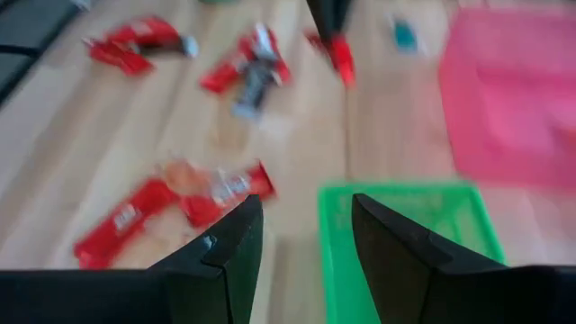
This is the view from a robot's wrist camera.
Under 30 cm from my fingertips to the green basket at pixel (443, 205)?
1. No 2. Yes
2
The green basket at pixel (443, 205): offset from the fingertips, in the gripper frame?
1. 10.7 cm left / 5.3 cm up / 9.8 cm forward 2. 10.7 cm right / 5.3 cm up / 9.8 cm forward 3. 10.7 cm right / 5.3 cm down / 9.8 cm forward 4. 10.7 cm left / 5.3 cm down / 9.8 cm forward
3
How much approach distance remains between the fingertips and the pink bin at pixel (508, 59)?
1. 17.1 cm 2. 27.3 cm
2
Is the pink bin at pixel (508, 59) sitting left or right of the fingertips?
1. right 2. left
1
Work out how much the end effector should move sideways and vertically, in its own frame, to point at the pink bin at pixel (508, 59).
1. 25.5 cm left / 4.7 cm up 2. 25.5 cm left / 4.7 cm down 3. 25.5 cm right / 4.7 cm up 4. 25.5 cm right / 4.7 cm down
3
